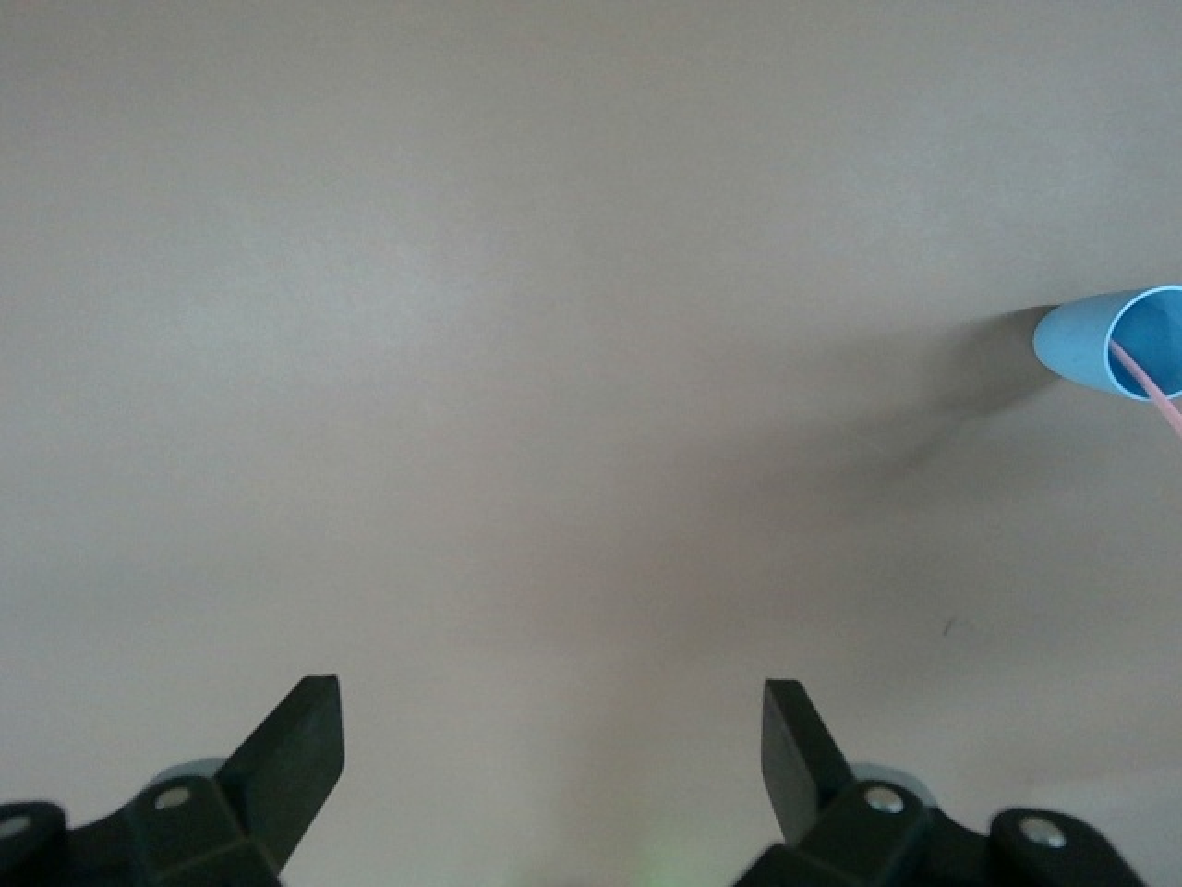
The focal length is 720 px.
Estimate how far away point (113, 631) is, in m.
0.639
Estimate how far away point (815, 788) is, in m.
0.114
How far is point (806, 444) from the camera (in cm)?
60.1
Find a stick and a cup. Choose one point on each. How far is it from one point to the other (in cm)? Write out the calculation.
Stick: pixel (1155, 387), depth ≈ 47.9 cm
Cup: pixel (1090, 340), depth ≈ 51.1 cm
Offset across the image ≈ 4.2 cm
Depth offset = 51.1 - 47.9 = 3.2 cm
Total distance = sqrt(offset across the image^2 + depth offset^2) = sqrt(4.2^2 + 3.2^2) = 5.3 cm
